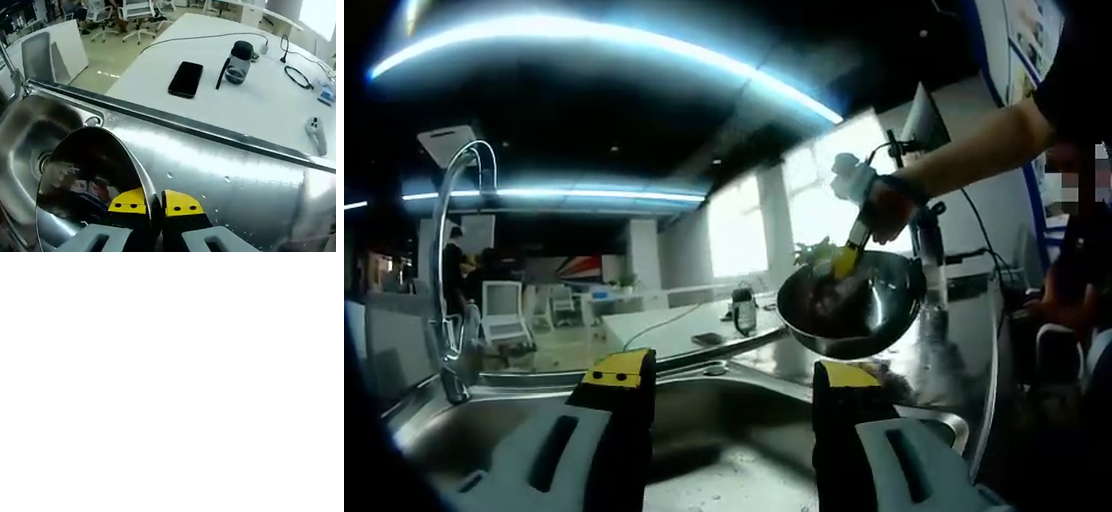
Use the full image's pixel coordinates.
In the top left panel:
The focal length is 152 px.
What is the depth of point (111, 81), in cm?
172.0
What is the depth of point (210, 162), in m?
0.24
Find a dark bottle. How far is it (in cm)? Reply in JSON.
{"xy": [237, 61], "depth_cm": 37.8}
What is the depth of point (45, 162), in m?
0.40
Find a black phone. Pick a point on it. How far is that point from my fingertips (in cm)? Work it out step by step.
Where the fingertips would meet: at (171, 177), depth ≈ 12.8 cm
Black phone: at (185, 79), depth ≈ 43.4 cm
Ahead = object depth − fingertip depth = 43.4 − 12.8 = 30.6 cm
Right of the fingertips ≈ 6.6 cm
Down from the fingertips ≈ -16.2 cm
Straight-line distance = √(ahead² + right² + down²) = √(30.6² + 6.6² + (-16.2)²) = 35.2 cm
